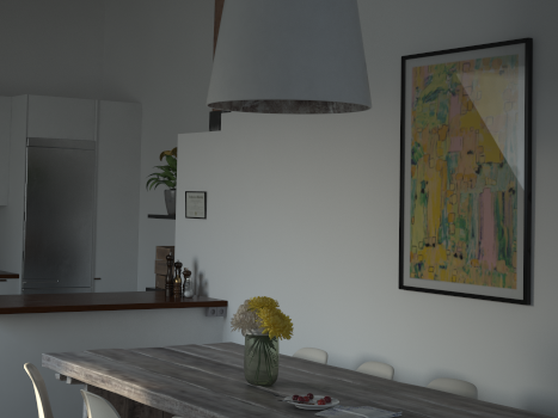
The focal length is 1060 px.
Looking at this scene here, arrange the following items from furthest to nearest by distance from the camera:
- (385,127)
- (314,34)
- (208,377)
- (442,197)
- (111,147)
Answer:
(111,147)
(385,127)
(442,197)
(208,377)
(314,34)

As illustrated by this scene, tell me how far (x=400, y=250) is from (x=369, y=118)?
0.74 m

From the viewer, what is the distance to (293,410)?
3982 mm

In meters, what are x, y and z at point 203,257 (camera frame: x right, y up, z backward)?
(-0.50, -0.32, -6.98)

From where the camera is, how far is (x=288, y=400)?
4011 mm

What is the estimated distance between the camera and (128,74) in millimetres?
9198

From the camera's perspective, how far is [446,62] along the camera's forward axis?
521 cm

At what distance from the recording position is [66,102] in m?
8.55

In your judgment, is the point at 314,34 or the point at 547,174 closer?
the point at 314,34

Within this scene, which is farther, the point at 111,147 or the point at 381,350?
the point at 111,147

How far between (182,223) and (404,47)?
2344 mm

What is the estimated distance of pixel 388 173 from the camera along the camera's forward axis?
18.3 feet

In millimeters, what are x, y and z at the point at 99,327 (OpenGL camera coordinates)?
(-1063, -707, -6262)

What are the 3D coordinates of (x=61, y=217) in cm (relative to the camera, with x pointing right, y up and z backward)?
(-177, -8, -853)

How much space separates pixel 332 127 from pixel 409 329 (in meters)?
1.21

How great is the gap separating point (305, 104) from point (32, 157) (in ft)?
13.5

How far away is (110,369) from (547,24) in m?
2.46

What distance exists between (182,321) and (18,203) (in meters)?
2.45

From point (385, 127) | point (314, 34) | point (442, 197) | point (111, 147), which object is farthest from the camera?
point (111, 147)

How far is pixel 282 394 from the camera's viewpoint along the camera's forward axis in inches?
170

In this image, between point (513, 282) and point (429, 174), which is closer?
point (513, 282)

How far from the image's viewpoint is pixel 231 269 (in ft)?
22.1

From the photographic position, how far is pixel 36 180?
838 cm
